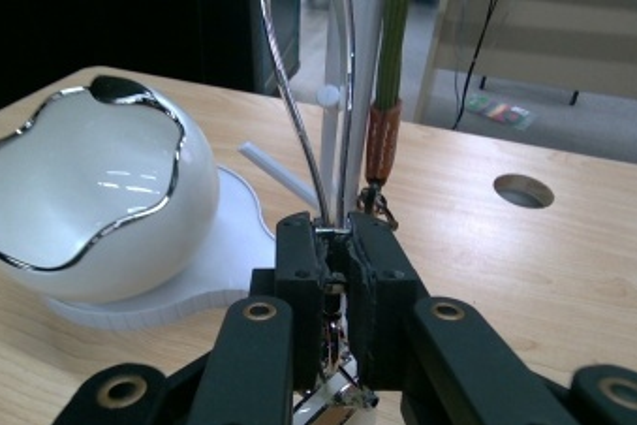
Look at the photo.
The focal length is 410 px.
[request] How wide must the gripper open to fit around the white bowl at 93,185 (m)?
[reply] about 0.119 metres
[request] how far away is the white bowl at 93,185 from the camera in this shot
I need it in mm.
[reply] about 274 millimetres
